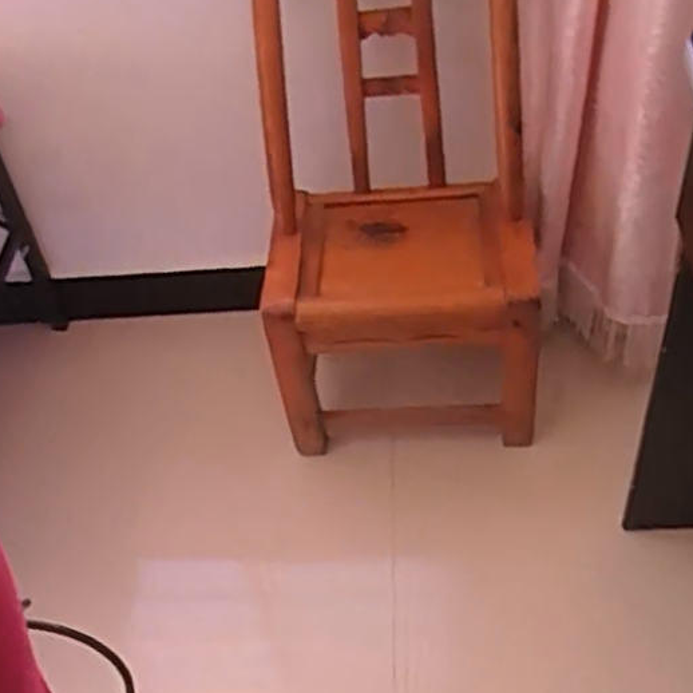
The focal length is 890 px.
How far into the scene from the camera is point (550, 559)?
1.35 meters

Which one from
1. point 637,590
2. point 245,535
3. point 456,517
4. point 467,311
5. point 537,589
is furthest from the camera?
point 245,535

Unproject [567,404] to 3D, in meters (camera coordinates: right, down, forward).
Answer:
(0.337, 0.089, 1.335)

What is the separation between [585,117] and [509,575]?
72.8 cm

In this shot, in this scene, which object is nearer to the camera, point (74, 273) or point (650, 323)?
point (650, 323)

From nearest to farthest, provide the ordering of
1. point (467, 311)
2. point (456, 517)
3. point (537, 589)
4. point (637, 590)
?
point (467, 311)
point (637, 590)
point (537, 589)
point (456, 517)

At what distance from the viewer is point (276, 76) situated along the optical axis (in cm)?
120.1

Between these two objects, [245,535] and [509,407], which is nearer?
[509,407]

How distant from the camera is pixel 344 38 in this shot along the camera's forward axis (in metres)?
1.20

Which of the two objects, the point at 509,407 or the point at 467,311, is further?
the point at 509,407

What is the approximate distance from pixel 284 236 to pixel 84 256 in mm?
466

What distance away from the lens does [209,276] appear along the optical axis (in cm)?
154.2

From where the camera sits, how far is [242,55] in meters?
1.25

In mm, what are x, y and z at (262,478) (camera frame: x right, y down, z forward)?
(-166, 263, 1762)

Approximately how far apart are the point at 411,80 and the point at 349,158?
0.482ft

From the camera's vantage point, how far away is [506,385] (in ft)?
4.03

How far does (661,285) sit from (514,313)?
22.3 cm

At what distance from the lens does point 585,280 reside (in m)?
1.27

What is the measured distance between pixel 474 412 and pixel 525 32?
0.51 meters

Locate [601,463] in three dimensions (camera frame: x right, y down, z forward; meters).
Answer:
(0.378, 0.174, 1.291)

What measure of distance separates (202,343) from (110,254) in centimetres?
24.4

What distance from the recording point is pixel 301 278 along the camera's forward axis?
4.029 ft

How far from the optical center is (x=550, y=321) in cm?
139.2
